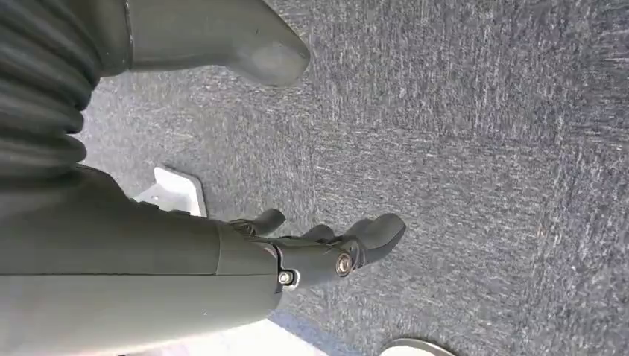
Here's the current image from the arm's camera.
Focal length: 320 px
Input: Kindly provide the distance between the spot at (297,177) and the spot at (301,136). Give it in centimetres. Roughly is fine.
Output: 10 centimetres
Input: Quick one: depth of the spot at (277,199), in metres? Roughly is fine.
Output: 0.81 metres
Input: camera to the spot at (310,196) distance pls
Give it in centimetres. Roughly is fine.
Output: 75 centimetres
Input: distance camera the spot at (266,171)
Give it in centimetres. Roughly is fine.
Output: 80 centimetres
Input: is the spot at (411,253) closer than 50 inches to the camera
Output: yes
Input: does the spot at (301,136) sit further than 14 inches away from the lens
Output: yes
